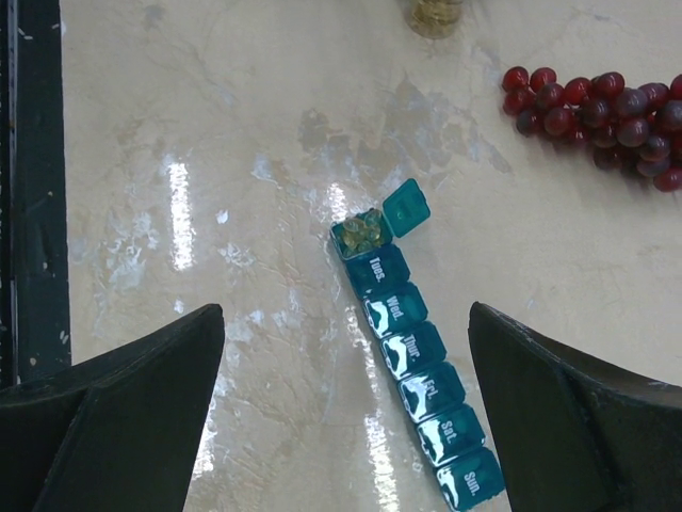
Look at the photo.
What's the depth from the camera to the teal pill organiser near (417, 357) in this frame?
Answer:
approx. 10.7 in
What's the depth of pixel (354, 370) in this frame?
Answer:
approx. 11.4 in
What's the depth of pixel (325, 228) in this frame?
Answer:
approx. 12.2 in
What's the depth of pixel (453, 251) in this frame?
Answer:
approx. 12.5 in
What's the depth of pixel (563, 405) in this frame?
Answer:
approx. 3.3 in
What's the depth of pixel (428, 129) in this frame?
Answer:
approx. 13.3 in
